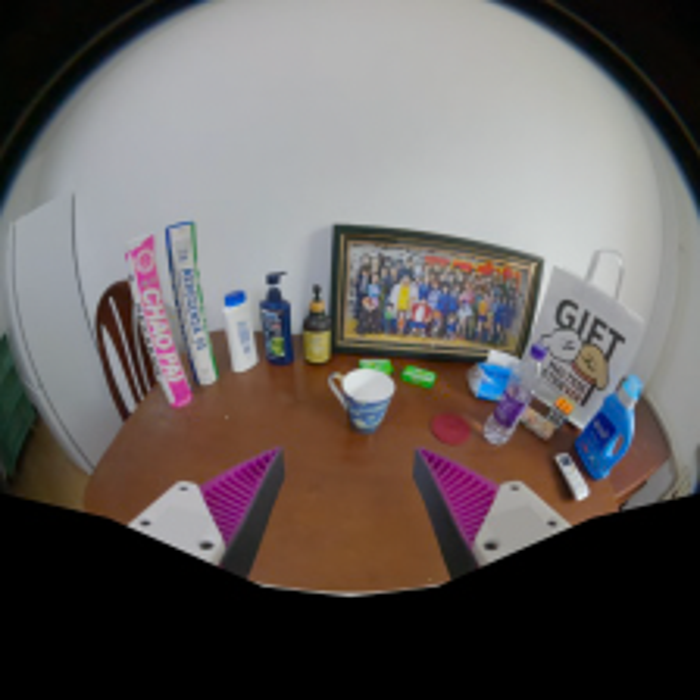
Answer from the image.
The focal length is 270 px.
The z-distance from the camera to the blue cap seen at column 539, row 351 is 39.3 centimeters.
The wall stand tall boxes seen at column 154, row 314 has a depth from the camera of 41.6 centimeters.
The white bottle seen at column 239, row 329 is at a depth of 60.8 centimeters.
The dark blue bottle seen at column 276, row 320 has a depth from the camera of 62.9 centimeters.
